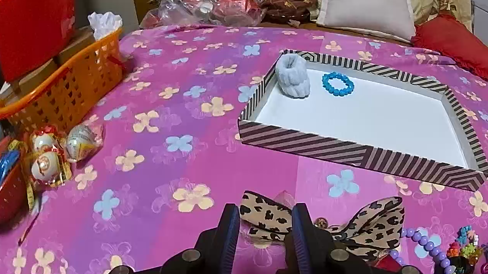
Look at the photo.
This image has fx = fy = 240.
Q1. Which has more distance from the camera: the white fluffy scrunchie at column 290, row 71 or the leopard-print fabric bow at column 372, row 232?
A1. white fluffy scrunchie

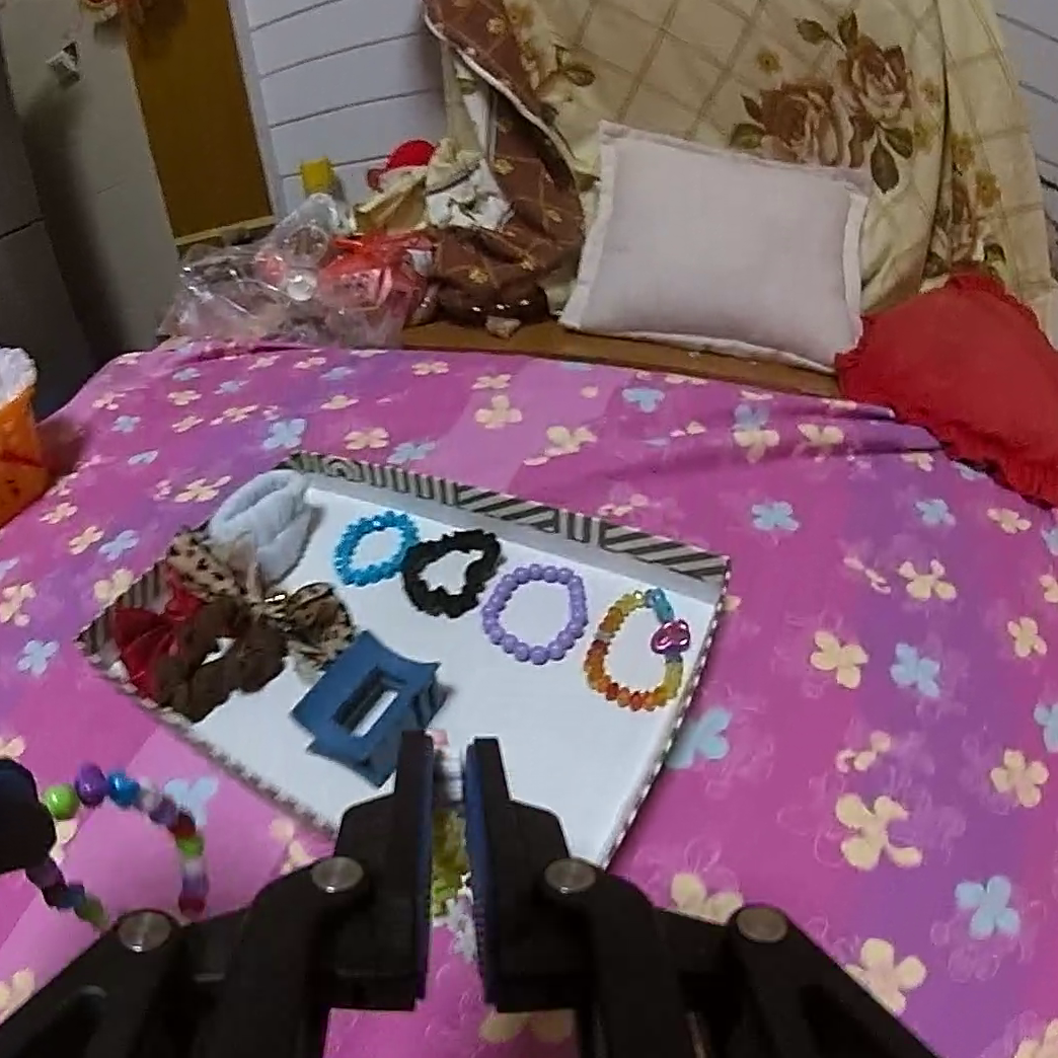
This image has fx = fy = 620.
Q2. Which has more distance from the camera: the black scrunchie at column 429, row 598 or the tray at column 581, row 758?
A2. black scrunchie

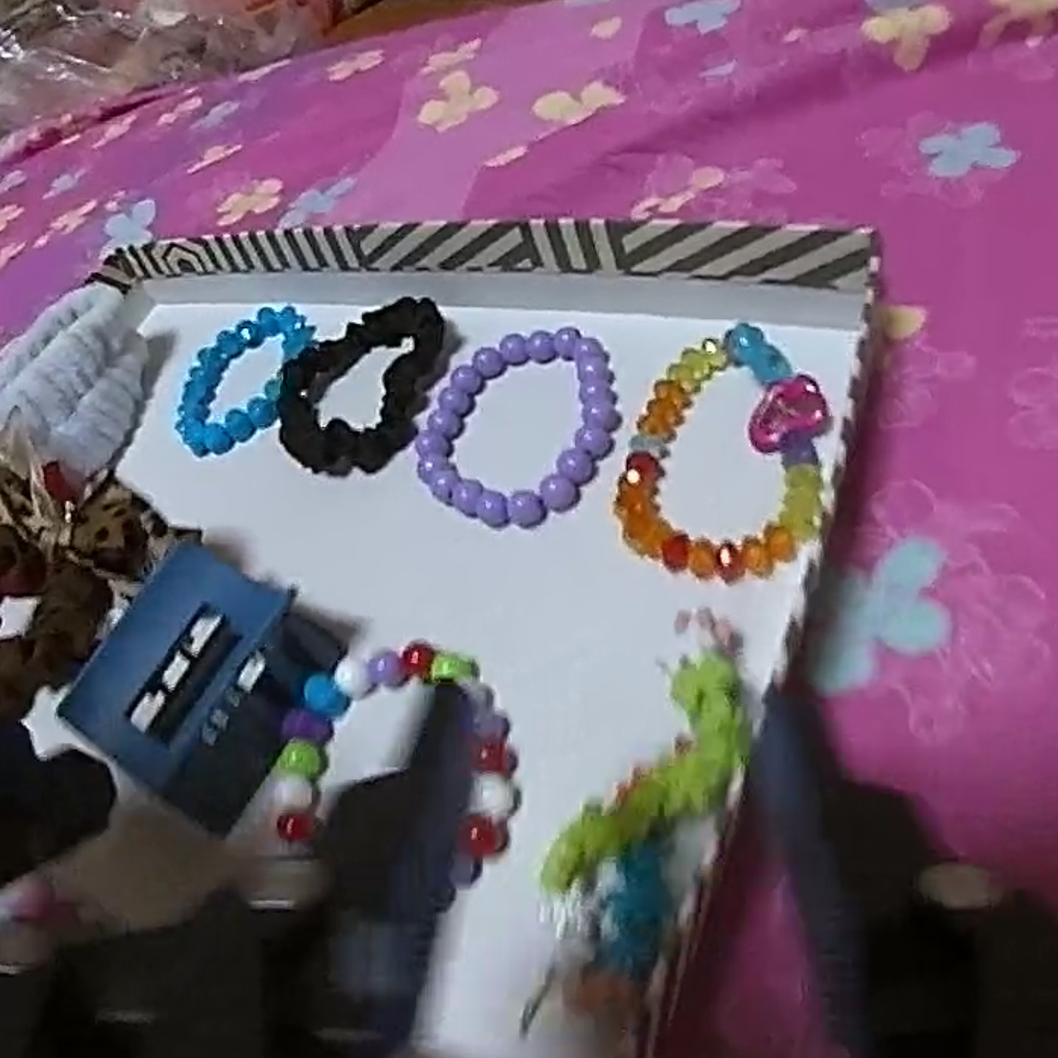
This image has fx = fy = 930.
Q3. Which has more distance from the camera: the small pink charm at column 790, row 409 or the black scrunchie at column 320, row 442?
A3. black scrunchie

